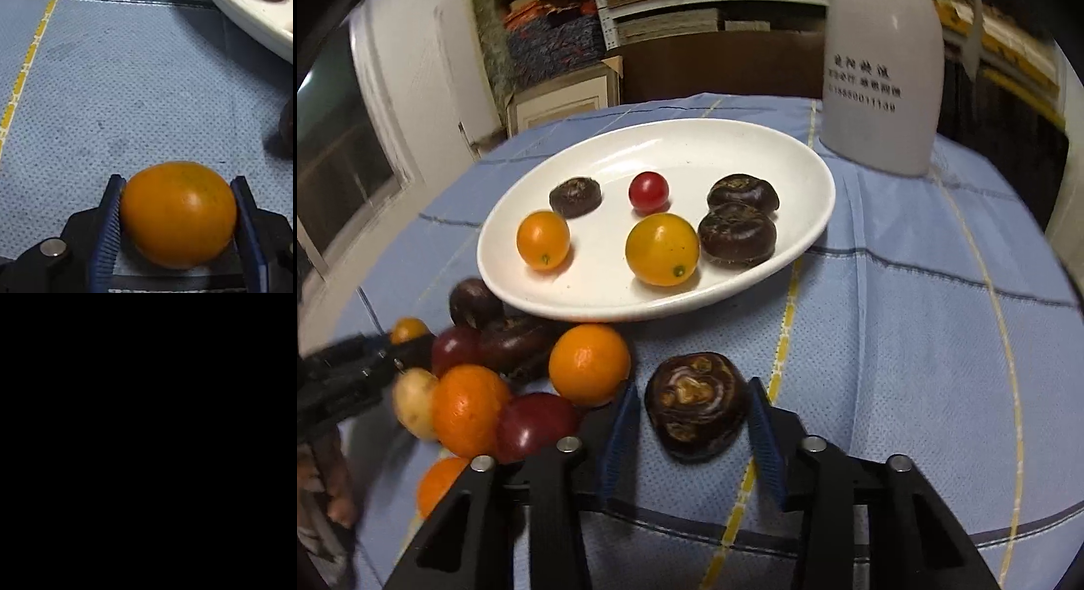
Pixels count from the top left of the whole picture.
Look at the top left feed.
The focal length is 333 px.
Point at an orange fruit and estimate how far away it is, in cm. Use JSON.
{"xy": [179, 214], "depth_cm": 9.4}
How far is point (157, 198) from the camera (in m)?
0.10
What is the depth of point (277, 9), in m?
0.21
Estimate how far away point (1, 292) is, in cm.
6.4
